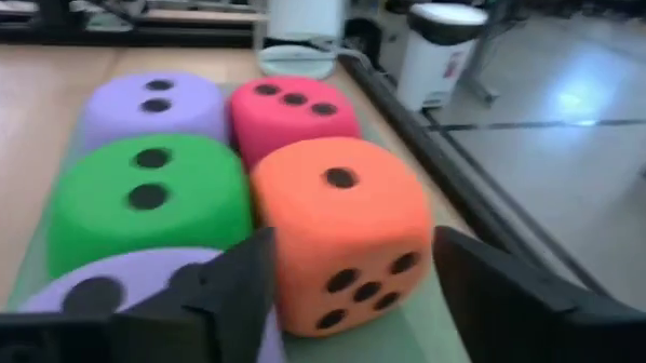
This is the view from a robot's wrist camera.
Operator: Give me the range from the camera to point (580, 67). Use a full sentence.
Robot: Point (580, 67) is at a depth of 3.22 m.
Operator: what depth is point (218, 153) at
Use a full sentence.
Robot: The depth of point (218, 153) is 0.17 m.
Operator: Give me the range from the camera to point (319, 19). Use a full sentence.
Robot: The camera is separated from point (319, 19) by 0.40 m.
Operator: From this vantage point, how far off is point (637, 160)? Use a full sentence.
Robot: Measured from the camera, point (637, 160) is 2.03 m away.
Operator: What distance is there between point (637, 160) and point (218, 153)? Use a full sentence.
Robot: The distance of point (637, 160) from point (218, 153) is about 2.65 m.
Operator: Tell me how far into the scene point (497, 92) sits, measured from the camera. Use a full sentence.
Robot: The estimated depth of point (497, 92) from the camera is 2.48 m.
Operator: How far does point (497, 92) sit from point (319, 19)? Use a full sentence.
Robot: Going straight from point (319, 19) to point (497, 92) covers 2.46 m.
